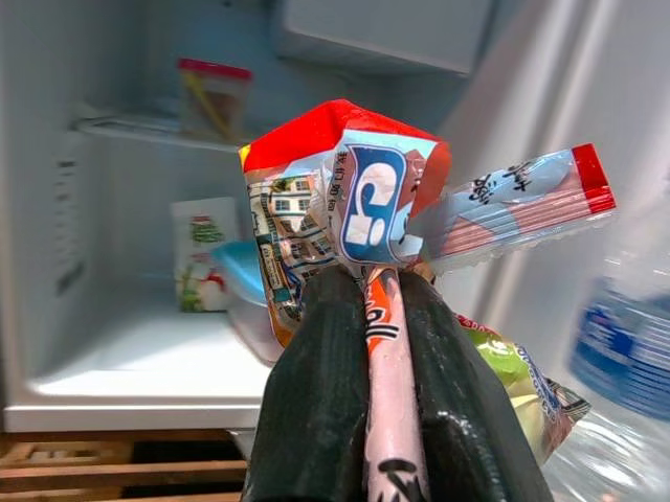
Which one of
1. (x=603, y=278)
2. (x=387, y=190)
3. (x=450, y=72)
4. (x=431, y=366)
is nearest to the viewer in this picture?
(x=431, y=366)

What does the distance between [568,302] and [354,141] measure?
8.59 inches

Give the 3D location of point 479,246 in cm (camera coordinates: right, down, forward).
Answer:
(3.3, 0.0, 9.8)

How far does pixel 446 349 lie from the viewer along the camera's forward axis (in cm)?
6.5

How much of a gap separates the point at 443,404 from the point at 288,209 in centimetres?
6.9

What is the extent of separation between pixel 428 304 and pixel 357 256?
0.066 ft

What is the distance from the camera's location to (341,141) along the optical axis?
0.321 feet

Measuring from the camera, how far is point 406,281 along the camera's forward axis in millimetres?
83

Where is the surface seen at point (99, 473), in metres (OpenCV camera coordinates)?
(-0.171, 0.164, 0.305)

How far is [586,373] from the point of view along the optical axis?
217mm

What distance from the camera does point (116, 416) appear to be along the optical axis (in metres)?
0.33

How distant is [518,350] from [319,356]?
6.9 cm

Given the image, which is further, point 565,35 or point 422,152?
point 565,35

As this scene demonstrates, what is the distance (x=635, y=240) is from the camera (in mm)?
223

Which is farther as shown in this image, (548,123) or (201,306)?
(201,306)

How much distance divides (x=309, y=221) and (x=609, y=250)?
0.670ft

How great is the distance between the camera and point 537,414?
0.10 m

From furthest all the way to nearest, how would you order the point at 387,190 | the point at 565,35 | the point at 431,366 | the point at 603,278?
the point at 565,35, the point at 603,278, the point at 387,190, the point at 431,366

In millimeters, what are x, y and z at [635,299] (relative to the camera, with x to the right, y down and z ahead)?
(146, 26, 205)

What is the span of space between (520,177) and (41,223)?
1.068 ft

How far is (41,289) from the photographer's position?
0.31 m

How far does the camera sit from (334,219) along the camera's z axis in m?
0.09
